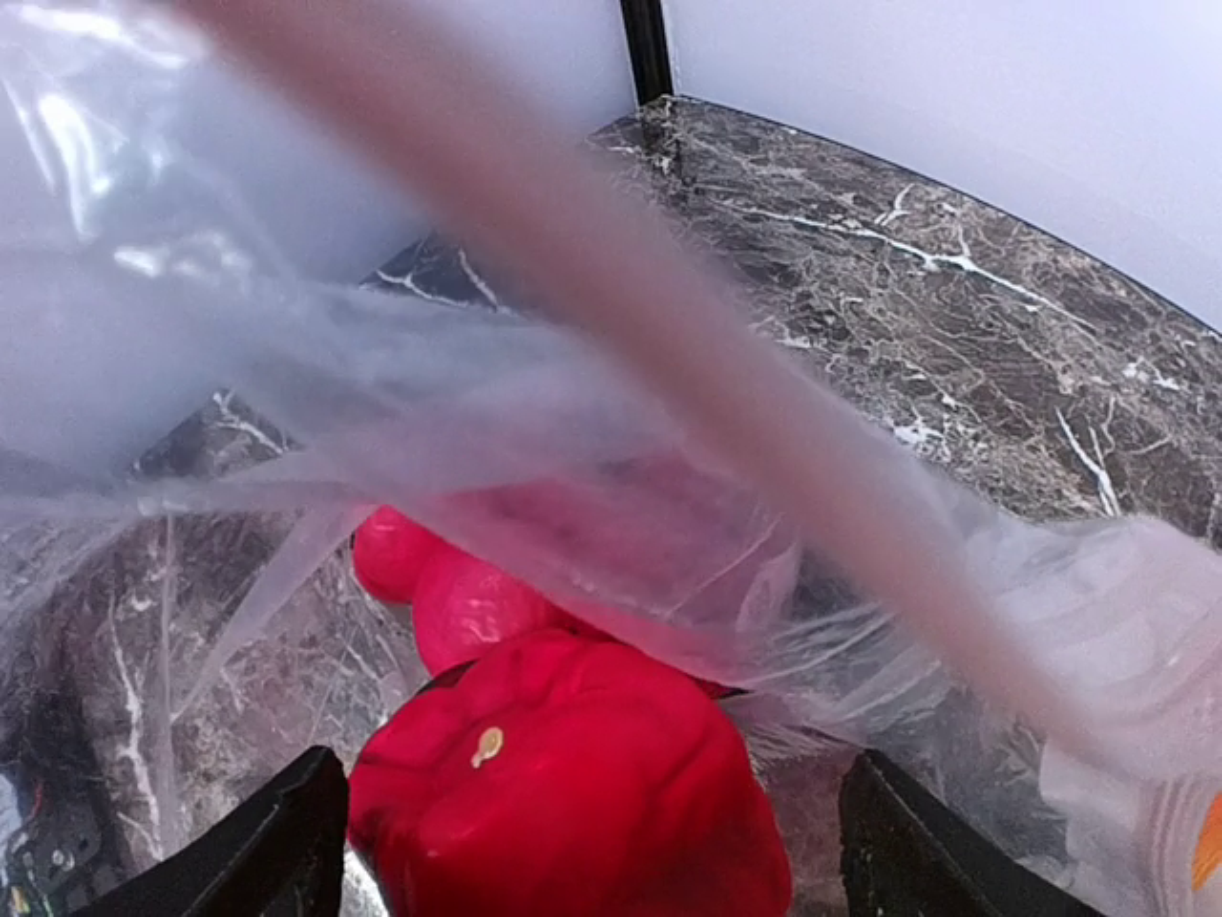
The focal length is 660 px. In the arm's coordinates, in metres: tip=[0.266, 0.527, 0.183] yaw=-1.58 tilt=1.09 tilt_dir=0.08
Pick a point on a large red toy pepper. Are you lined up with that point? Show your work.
Large red toy pepper: at (575, 782)
Spot straight below the gripper: (595, 792)
Error right in the image ≈ -0.002 m
Error up in the image ≈ 0.000 m
Image right, in the arm's axes = (cos(yaw), sin(yaw)) = (cos(-1.58), sin(-1.58)) = (-0.009, -1.000)
Image up, in the arm's axes = (-sin(yaw), cos(yaw)) = (1.000, -0.009)
Move = error right × image right + error up × image up = -0.002 × (-0.009, -1.000) + 0.000 × (1.000, -0.009) = (0.000, 0.002) m
Target = tip + move = (0.266, 0.527) + (0.000, 0.002) = (0.266, 0.529) m
Length of the move = √(0.000² + 0.002²) = 0.002 m
Lined up (within 0.02 m)? 0.002 < 0.02, so yes
